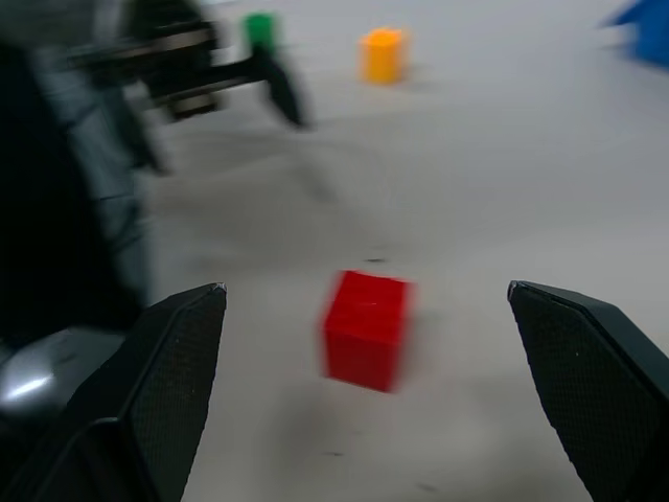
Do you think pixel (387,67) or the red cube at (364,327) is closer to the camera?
It looks like the red cube at (364,327) is nearer.
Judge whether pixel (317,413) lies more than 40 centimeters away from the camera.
no
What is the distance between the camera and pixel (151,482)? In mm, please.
Roughly 61 millimeters.
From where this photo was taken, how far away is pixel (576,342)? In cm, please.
I'd say 8 centimeters.
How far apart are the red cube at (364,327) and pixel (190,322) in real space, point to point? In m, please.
About 0.08 meters.
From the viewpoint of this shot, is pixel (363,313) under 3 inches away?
no
